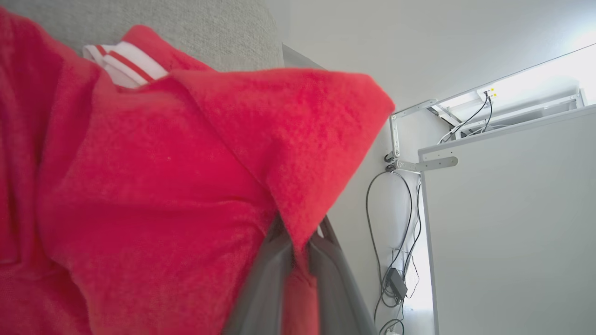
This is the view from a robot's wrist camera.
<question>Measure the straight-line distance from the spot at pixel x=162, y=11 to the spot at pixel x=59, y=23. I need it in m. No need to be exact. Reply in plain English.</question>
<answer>The distance is about 0.07 metres.</answer>
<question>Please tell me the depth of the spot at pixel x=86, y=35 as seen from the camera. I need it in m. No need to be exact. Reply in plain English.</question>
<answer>Estimated at 0.14 metres.</answer>
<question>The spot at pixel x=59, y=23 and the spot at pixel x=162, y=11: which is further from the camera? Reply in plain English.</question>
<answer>Looks like the spot at pixel x=162, y=11.</answer>
